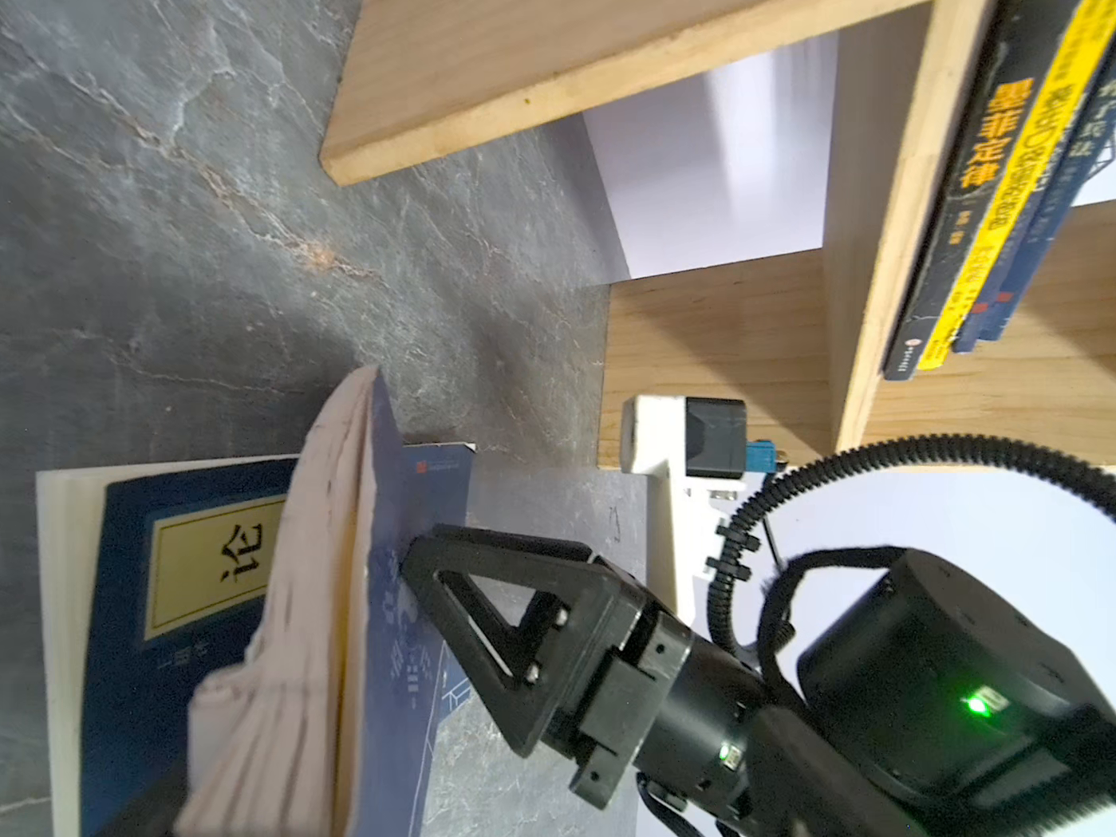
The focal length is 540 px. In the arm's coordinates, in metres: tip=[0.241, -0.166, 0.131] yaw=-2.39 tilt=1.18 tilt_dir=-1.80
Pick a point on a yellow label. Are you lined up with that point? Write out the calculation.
Yellow label: at (210, 552)
Spot straight below the gripper: (115, 665)
Offset right in the image ≈ 0.021 m
Offset up in the image ≈ 0.025 m
Image right, in the arm's axes = (cos(yaw), sin(yaw)) = (cos(-2.39), sin(-2.39)) = (-0.731, -0.683)
Image up, in the arm's axes = (-sin(yaw), cos(yaw)) = (0.683, -0.731)
Move = offset right * image right + offset up * image up = 0.021 * (-0.731, -0.683) + 0.025 * (0.683, -0.731) = (0.002, -0.033) m
New position = tip + move = (0.241, -0.166) + (0.002, -0.033) = (0.243, -0.199) m
Distance to move = sqrt(0.002^2 + (-0.033)^2) = 0.033 m
Lined up (within 0.02 m)? 0.033 >= 0.02, so no
